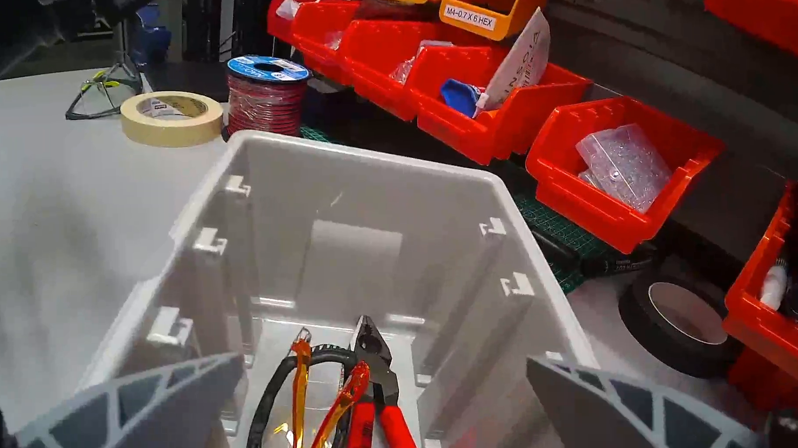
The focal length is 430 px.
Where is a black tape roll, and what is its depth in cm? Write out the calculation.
Position in the image: (674, 322)
Endpoints: (628, 287), (731, 363)
Size in the image = √((731 − 628)² + (363 − 287)²) = 128 px
Actual size ≈ 10.5 cm
Depth = focal length × actual size ÷ size in the image = 430 × 10.5 ÷ 128 = 35.3 cm
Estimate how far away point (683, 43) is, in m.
0.353
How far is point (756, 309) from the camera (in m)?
0.219
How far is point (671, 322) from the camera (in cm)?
33.4
